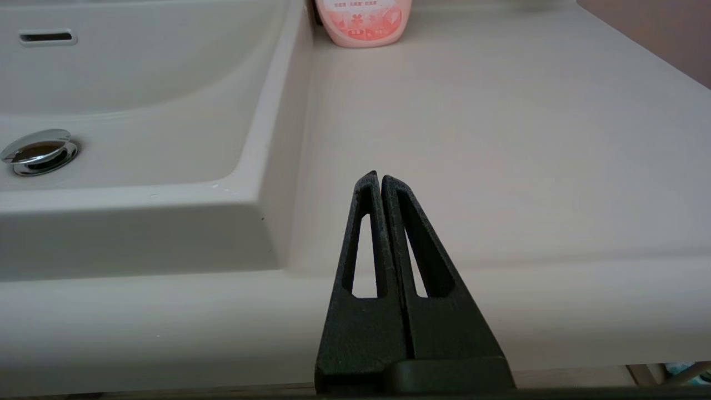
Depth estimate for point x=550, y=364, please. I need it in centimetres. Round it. 20 cm
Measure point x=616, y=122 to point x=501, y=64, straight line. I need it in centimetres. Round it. 12 cm
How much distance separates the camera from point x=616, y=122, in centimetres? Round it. 29 cm
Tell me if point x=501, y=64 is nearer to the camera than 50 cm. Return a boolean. true
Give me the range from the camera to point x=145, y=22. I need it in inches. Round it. 16 in
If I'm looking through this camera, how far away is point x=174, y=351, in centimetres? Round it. 19 cm
